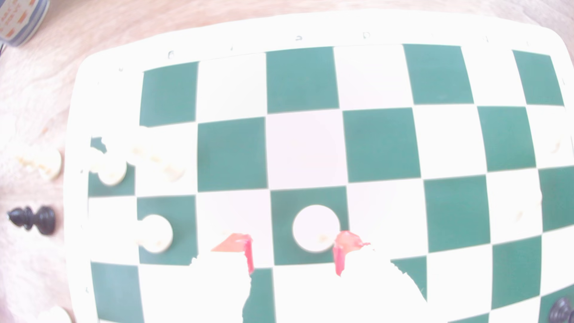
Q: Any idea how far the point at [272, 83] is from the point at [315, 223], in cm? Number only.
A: 7.6
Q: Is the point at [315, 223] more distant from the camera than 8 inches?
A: no
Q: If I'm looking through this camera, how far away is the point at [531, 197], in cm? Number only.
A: 16.6
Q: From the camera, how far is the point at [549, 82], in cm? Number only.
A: 17.6
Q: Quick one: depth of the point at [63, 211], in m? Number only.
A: 0.187
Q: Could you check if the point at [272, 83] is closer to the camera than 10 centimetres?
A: no
